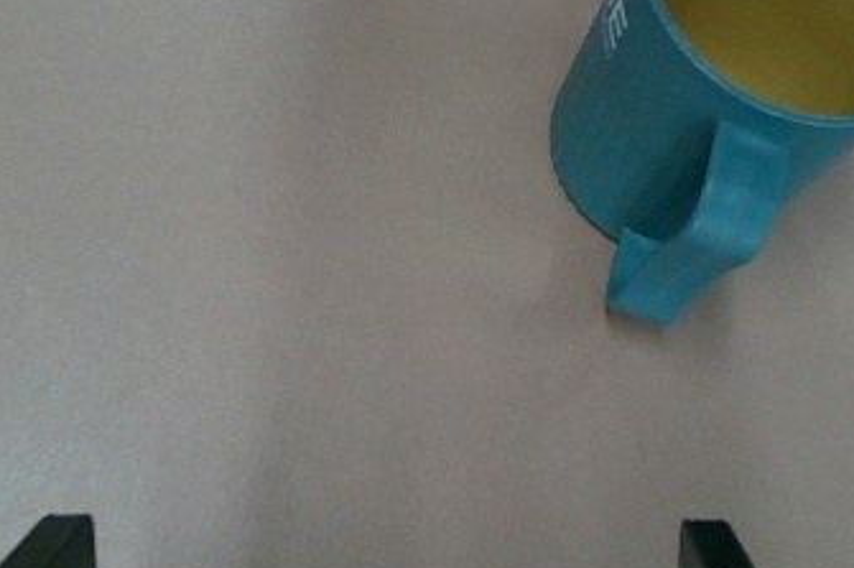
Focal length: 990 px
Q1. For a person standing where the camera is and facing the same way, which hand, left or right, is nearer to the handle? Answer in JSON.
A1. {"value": "right"}

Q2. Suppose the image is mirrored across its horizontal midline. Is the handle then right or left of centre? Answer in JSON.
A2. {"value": "right"}

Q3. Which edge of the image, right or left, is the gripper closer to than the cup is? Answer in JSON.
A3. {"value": "left"}

